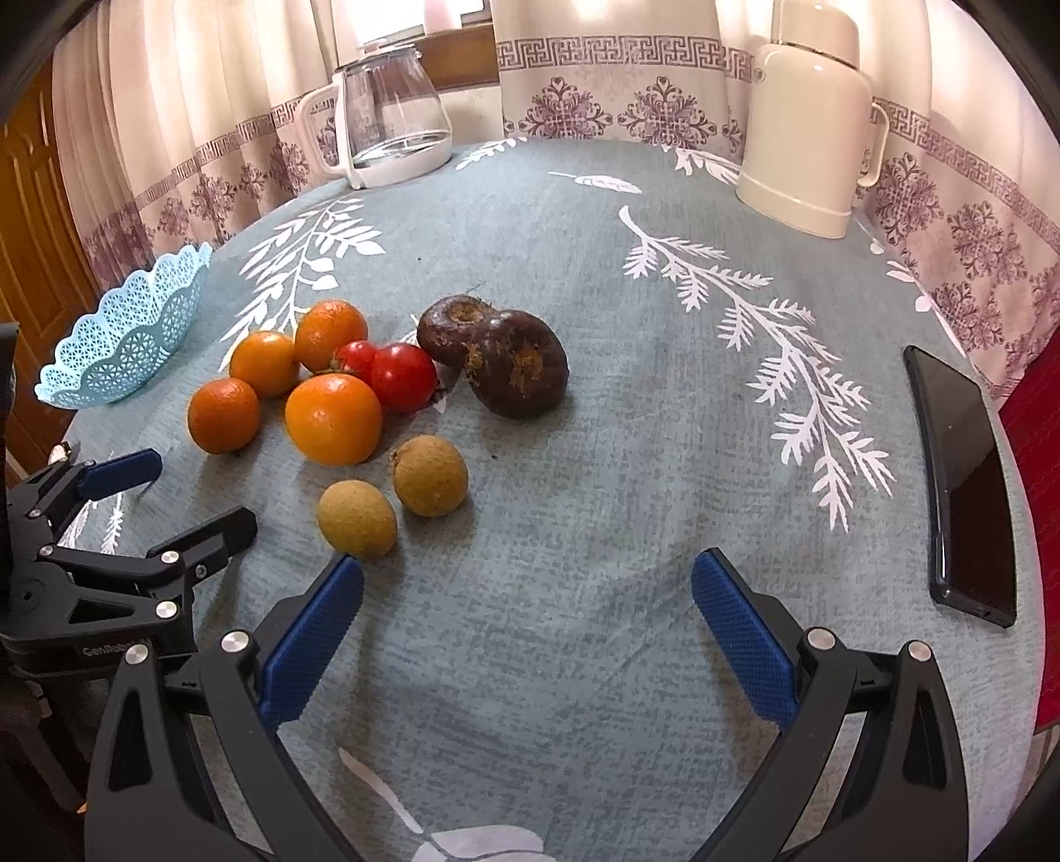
Could you tell me whether the small brownish-green fruit @ column 428, row 465 would fit into a gap 40 mm wide? Return a boolean.
true
Please compute the straight-line distance between the dark round fruit @ column 517, row 372 and the small brownish-green fruit @ column 428, row 465. [millimeters] Roughly is fine.
49 mm
Find the true width of the dark round fruit @ column 517, row 372. [millimeters] Roughly is fine.
40 mm
How far does the small orange @ column 332, row 414 lie from the point of view of this shot? [millimeters] Roughly is fine.
140 mm
